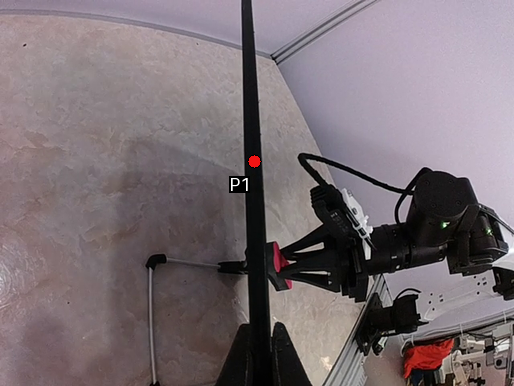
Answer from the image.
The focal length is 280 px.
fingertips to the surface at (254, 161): 62 millimetres
